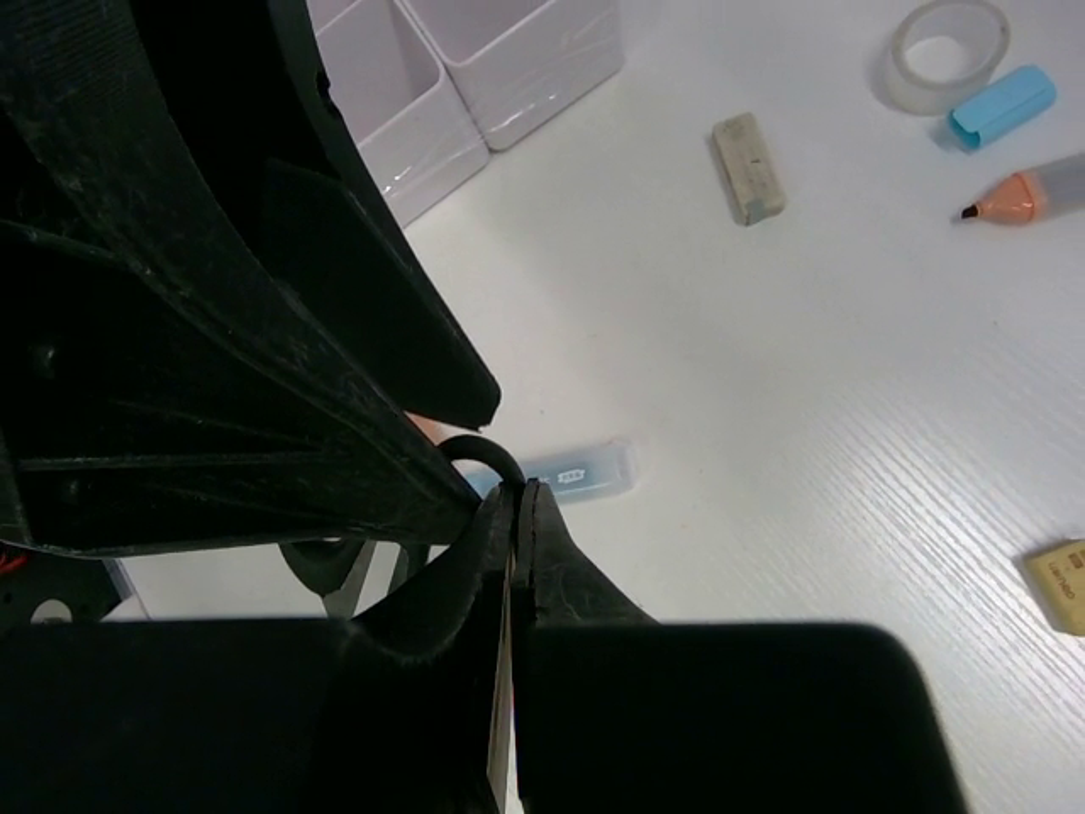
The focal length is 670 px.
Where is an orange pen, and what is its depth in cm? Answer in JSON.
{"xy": [1045, 190], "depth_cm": 28.9}
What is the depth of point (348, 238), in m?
0.13
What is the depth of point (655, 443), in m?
0.32
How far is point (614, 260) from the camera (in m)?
0.34
